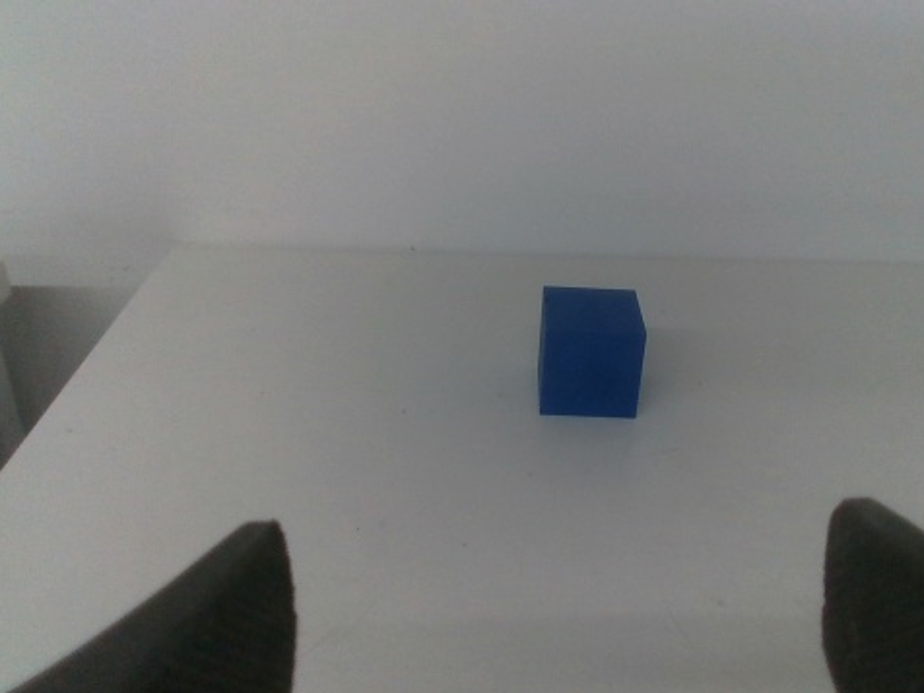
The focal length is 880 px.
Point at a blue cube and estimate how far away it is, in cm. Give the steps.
Location: (591, 346)
Edge pixels: (593, 290), (593, 416)
Apparent size = 416 - 290 = 126 px
Physical size ≈ 6.8 cm
Distance from the camera = focal length × physical size / apparent size = 880 × 6.8 / 126 = 47.5 cm
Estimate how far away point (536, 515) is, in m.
0.392
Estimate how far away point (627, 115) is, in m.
0.606
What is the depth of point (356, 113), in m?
0.600
